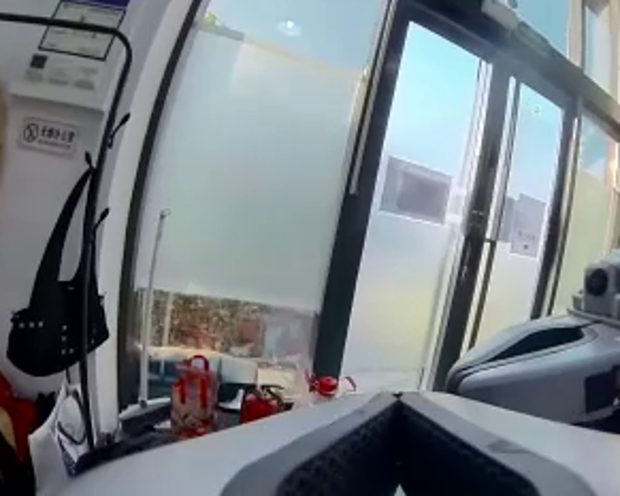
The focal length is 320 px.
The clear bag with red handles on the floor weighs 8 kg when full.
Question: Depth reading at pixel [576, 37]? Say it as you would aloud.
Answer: one hundred eighty centimetres

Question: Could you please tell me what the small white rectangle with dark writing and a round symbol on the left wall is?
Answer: It is a sign fixed to the wall.

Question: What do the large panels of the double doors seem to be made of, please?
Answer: Frosted glass

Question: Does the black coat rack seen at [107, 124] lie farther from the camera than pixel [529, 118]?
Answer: no

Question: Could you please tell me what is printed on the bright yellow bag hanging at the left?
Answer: The hanging bag is black, not yellow.

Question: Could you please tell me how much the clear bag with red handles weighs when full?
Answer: The clear bag with red handles weighs 8 kg when full.

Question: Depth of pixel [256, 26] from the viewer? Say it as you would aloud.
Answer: one hundred forty-nine centimetres

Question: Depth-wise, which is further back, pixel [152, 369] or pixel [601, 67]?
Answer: pixel [601, 67]

